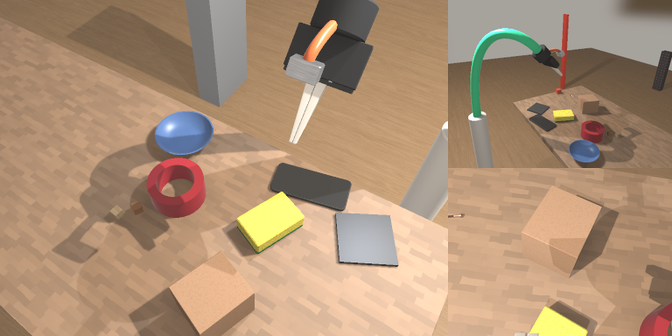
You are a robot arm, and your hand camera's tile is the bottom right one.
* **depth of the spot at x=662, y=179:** 0.51 m
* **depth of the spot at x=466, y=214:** 0.41 m
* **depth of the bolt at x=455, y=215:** 0.40 m
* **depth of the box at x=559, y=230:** 0.32 m
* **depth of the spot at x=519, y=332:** 0.33 m
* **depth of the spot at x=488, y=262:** 0.38 m
